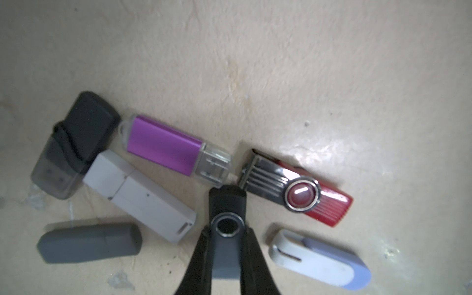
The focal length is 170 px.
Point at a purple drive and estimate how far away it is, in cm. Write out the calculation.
Pixel: (163, 145)
Edge pixels: (124, 128), (228, 171)
Apparent span = sqrt((228 - 124)^2 + (171 - 128)^2) = 113 px
Physical span: about 5.0 cm
Depth = focal length * physical span / apparent span = 170 * 5.0 / 113 = 7.5 cm
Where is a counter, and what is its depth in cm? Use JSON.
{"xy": [306, 63], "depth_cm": 6.8}
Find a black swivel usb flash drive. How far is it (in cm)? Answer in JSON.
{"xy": [227, 204], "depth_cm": 7.8}
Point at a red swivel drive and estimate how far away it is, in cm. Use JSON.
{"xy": [301, 191], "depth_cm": 7.5}
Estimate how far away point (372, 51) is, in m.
0.066
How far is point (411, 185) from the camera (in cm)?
8.3
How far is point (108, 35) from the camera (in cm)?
6.6
